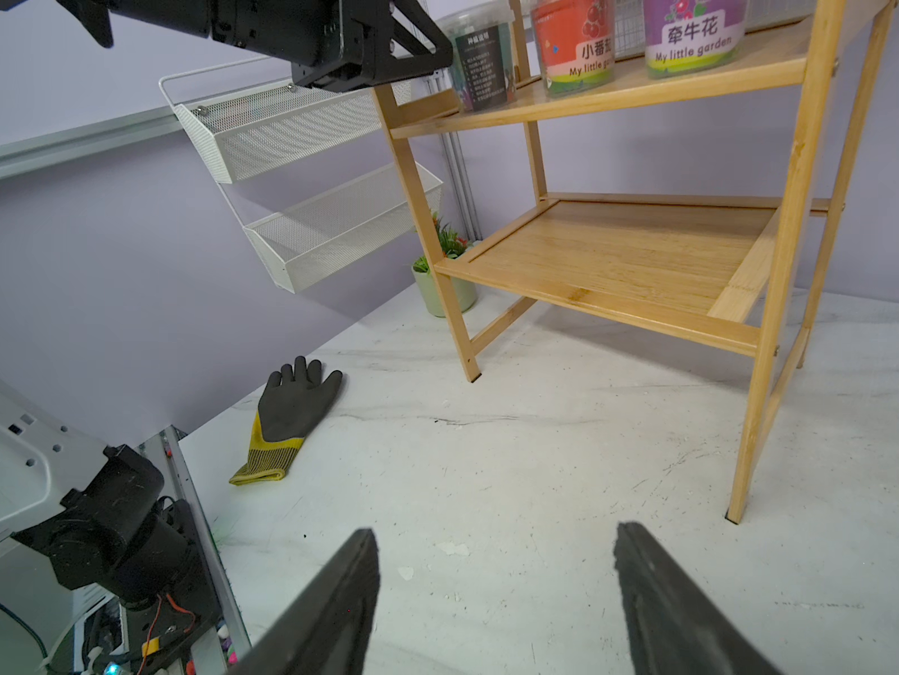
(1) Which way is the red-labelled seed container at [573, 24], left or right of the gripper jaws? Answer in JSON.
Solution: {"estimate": "right"}
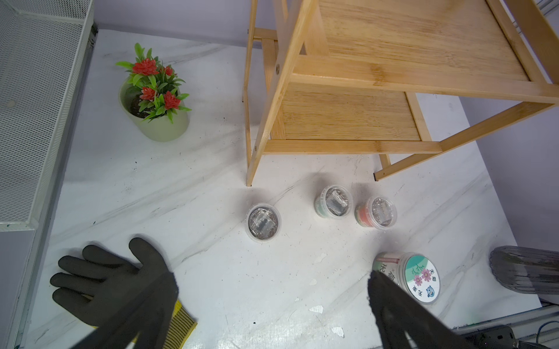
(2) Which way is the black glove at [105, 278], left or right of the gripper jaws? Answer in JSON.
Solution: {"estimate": "left"}
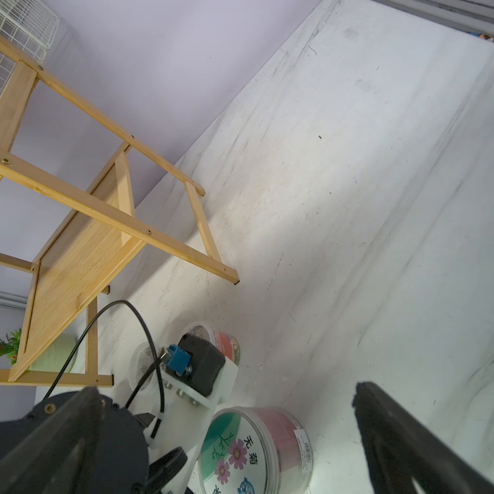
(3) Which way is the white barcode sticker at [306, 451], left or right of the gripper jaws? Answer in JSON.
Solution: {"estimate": "right"}
